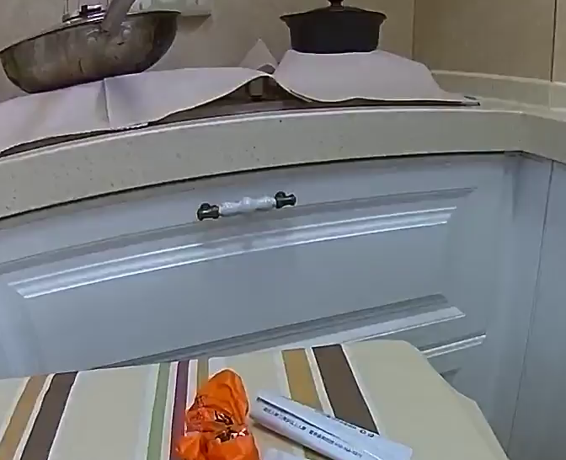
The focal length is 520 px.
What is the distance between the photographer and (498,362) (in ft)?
2.752

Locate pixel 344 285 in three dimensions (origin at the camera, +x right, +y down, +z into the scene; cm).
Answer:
(8.6, 7.6, 71.6)

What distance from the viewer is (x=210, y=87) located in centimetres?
65.1

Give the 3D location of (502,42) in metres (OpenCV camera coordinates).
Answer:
(0.396, -0.379, 0.898)

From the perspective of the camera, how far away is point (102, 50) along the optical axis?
0.706 metres

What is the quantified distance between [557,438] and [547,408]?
2.15 inches

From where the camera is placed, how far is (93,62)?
0.716m

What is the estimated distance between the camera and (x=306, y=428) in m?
0.379

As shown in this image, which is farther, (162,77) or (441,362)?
(441,362)

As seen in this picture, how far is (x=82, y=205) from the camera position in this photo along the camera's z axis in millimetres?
580

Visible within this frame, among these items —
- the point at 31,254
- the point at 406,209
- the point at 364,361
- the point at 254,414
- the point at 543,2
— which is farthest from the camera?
the point at 543,2

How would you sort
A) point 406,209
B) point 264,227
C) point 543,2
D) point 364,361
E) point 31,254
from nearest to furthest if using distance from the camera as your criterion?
point 364,361 → point 31,254 → point 264,227 → point 406,209 → point 543,2

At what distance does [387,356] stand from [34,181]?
43.4 cm

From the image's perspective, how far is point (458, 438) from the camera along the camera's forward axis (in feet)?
1.211

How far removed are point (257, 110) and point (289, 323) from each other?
0.287 m

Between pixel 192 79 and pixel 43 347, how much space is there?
0.391 metres

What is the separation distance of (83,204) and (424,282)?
49.1cm

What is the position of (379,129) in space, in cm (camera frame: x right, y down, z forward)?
(11.6, -12.8, 63.9)

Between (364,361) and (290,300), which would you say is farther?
(290,300)

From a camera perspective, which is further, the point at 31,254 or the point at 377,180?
the point at 377,180

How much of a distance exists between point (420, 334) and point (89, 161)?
0.547 metres

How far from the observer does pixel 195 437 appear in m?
0.355

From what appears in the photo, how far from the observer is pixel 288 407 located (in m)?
0.397
